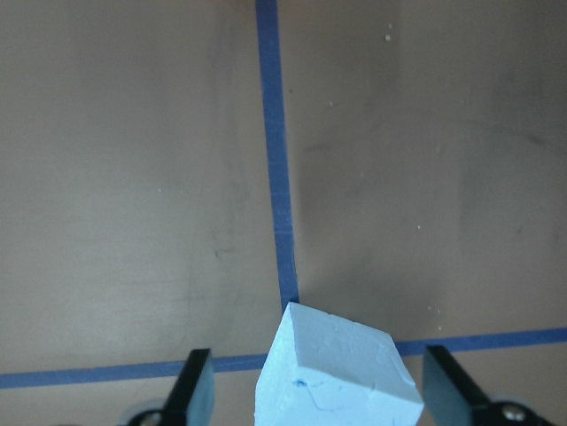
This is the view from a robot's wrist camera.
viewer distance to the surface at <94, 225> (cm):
21.5
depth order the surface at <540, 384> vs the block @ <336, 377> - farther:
surface at <540, 384>
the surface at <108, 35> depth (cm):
19.1
